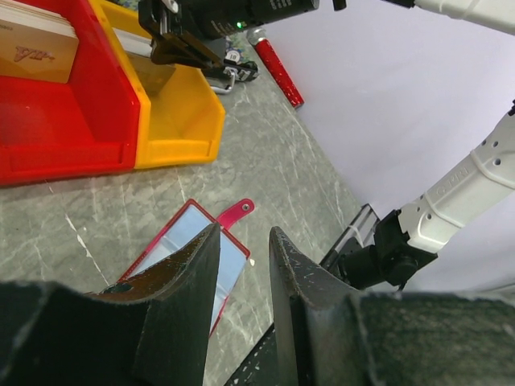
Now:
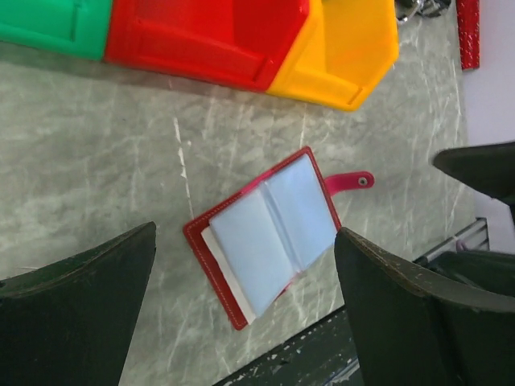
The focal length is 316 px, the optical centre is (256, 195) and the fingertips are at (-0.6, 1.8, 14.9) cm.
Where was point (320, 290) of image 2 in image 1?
[253, 308]
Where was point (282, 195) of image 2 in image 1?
[183, 241]
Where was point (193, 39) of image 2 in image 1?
[56, 147]
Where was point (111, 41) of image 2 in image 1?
out of view
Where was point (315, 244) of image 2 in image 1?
[229, 270]
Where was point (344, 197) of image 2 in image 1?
[239, 226]
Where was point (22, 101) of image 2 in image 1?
out of view
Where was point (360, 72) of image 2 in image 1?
[206, 131]
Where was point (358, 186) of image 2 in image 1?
[244, 213]
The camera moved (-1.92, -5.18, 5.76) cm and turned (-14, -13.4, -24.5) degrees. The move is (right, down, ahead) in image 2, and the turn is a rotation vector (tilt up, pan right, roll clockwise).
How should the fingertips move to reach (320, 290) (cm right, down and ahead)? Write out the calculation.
Same point in image 1: (253, 308)
Lens distortion: small
Without the rotation = (253, 308) rotated by (14, 13.4, 24.5) degrees = (295, 234)
Disparity in y = 234 - 290 = -56 px
Pixels from centre = 234 - 195 = 39 px
Depth = (focal length * move down - pixels from centre * move ahead) / disparity = (316 * (-5.18) - 39 * 5.76) / (-56) = (-1636.88 - 224.64) / (-56) = -1861.52 / (-56) = 33.2 cm
Right of the camera = (x - centre x) * depth / focal length = (320 - 256) * 33.2 / 316 = 6.7 cm
Down from the camera = (y - centre y) * depth / focal length = (290 - 195) * 33.2 / 316 = 10.0 cm
From the fingertips = (right, down, depth) - fingertips = (6.7, 10.0, 33.2) - (-0.6, 1.8, 14.9) = (7.3, 8.2, 18.3) cm
If I closed now, would that point be between the fingertips? no
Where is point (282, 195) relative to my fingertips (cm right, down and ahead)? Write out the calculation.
Same point in image 1: (183, 241)
Lens distortion: small
Without the rotation = (183, 241) rotated by (14, 13.4, 24.5) degrees = (260, 147)
Disparity in y = 147 - 195 = -48 px
Pixels from centre = 147 - 195 = -48 px
Depth = (focal length * move down - pixels from centre * move ahead) / disparity = (316 * (-5.18) - (-48) * 5.76) / (-48) = (-1636.88 - (-276.48)) / (-48) = -1360.4 / (-48) = 28.3 cm
Right of the camera = (x - centre x) * depth / focal length = (282 - 256) * 28.3 / 316 = 2.3 cm
Down from the camera = (y - centre y) * depth / focal length = (195 - 195) * 28.3 / 316 = 0.0 cm
From the fingertips = (right, down, depth) - fingertips = (2.3, 0.0, 28.3) - (-0.6, 1.8, 14.9) = (2.9, -1.8, 13.4) cm
If I closed now, would that point be between the fingertips? no
